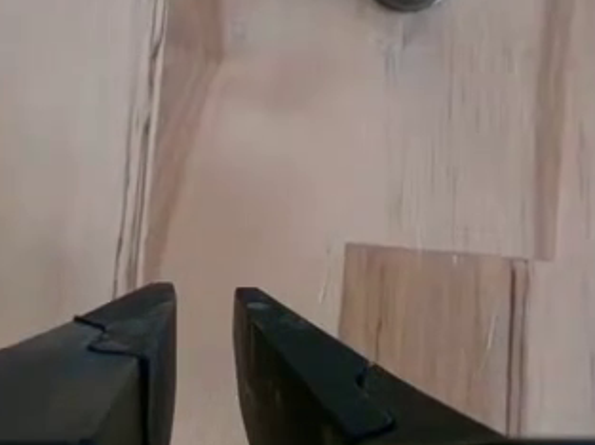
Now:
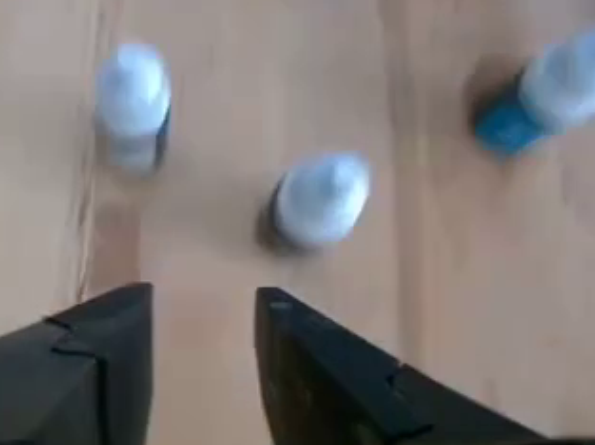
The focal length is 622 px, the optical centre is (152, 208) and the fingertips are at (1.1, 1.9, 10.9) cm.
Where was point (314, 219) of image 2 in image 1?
out of view
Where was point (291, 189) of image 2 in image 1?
out of view
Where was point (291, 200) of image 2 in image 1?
out of view
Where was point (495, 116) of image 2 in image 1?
out of view
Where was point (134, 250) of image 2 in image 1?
[216, 3]
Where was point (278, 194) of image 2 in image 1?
out of view
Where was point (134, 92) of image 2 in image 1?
out of view
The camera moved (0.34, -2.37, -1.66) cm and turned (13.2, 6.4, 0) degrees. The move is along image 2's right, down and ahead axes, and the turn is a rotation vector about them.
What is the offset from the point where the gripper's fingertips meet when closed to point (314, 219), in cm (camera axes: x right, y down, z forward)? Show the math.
In image 1: out of view, so can't triangulate
Estimated depth ≈ 12.9 cm
Right of the camera = (x - centre x) × depth / focal length = (314 - 152) × 12.9 / 622 = 3.4 cm
Down from the camera = (y - centre y) × depth / focal length = (219 - 208) × 12.9 / 622 = 0.2 cm
From the fingertips = (right, down, depth) - fingertips = (3.4, 0.2, 12.9) - (1.1, 1.9, 10.9) = (2.3, -1.7, 2.0) cm
Between the fingers? no
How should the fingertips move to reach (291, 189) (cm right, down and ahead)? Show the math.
In image 1: out of view, so can't triangulate
Estimated depth ≈ 13.2 cm
Right of the camera = (x - centre x) × depth / focal length = (291 - 152) × 13.2 / 622 = 2.9 cm
Down from the camera = (y - centre y) × depth / focal length = (189 - 208) × 13.2 / 622 = -0.4 cm
From the fingertips = (right, down, depth) - fingertips = (2.9, -0.4, 13.2) - (1.1, 1.9, 10.9) = (1.8, -2.3, 2.3) cm
Between the fingers? no
